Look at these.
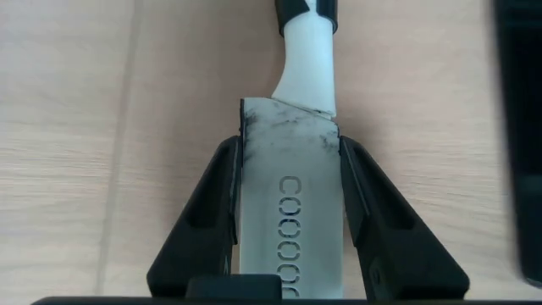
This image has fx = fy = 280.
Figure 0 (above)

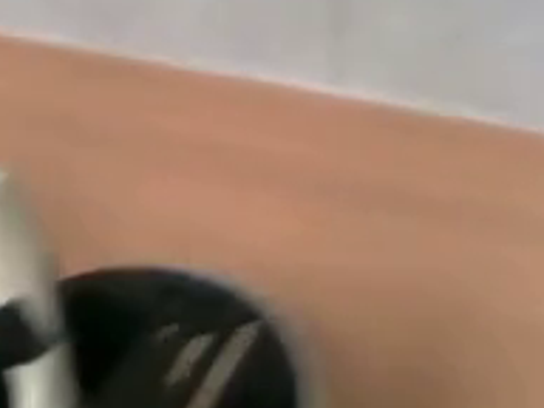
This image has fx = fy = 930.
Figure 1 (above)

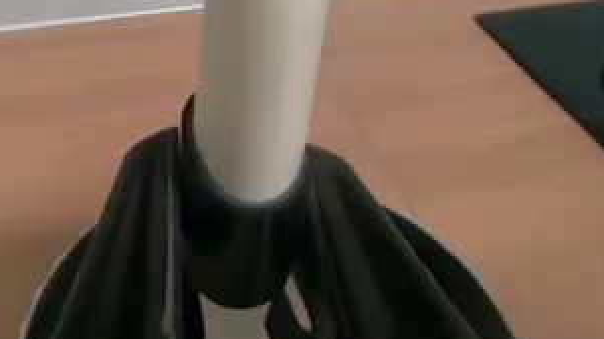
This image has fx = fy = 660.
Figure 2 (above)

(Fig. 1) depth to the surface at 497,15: 0.73 meters
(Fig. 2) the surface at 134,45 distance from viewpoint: 0.61 meters
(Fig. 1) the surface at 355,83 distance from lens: 0.83 meters
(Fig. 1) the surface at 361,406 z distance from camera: 0.59 meters
